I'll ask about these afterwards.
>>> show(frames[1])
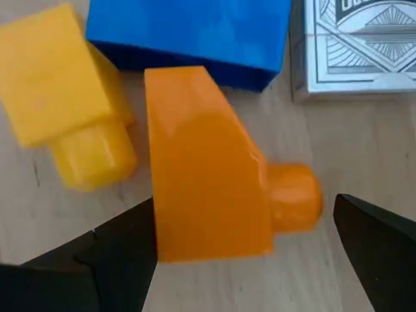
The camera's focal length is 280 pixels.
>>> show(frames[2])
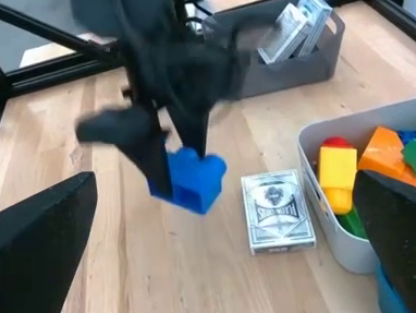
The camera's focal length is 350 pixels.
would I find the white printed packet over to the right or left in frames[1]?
Right.

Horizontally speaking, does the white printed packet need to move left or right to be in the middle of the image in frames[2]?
Left.

